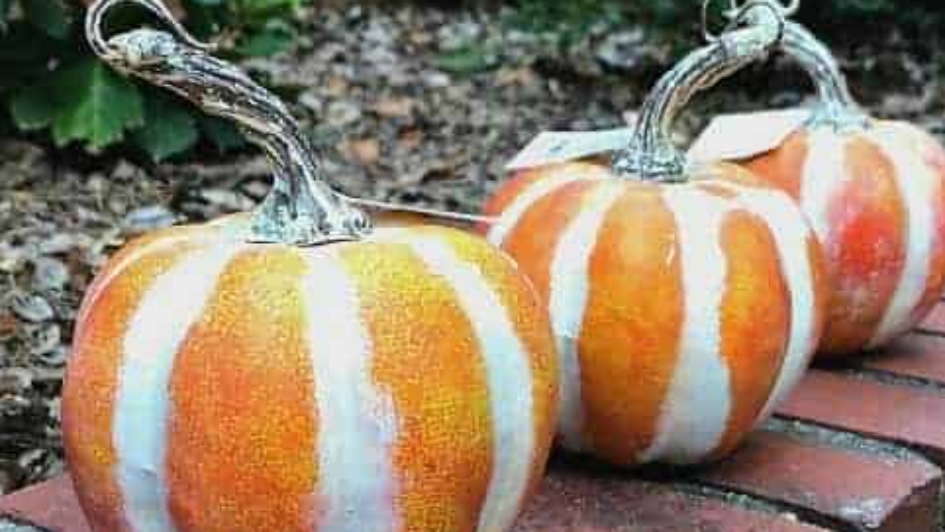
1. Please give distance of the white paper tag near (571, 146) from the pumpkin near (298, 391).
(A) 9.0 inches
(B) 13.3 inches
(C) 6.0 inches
(A) 9.0 inches
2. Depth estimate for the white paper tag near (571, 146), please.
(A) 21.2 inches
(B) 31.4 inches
(B) 31.4 inches
